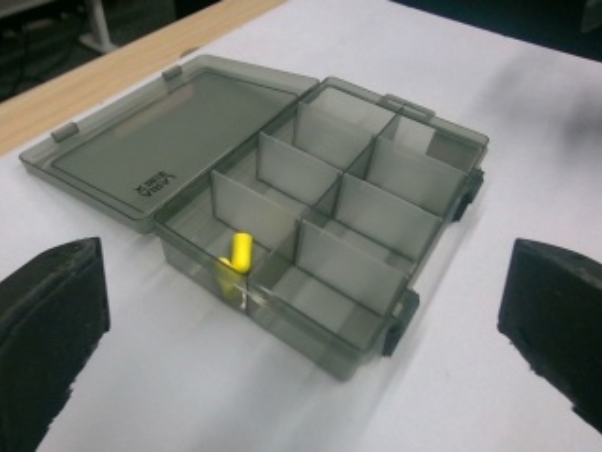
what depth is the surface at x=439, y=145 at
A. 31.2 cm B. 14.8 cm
A
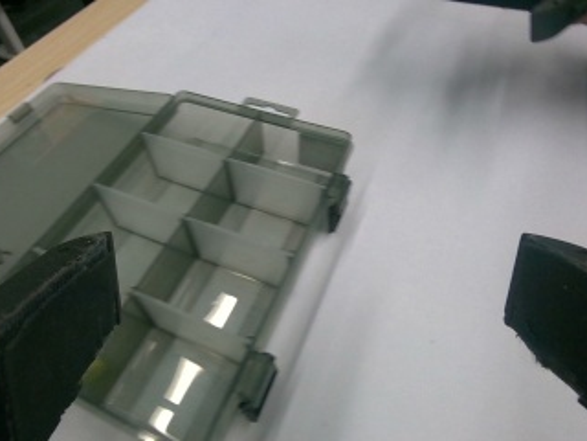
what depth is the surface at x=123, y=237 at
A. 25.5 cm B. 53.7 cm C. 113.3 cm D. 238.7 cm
A
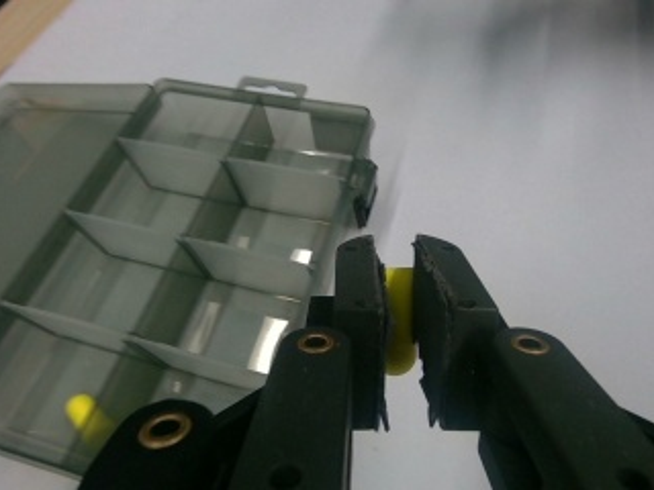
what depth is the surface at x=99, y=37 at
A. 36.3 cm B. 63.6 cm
A
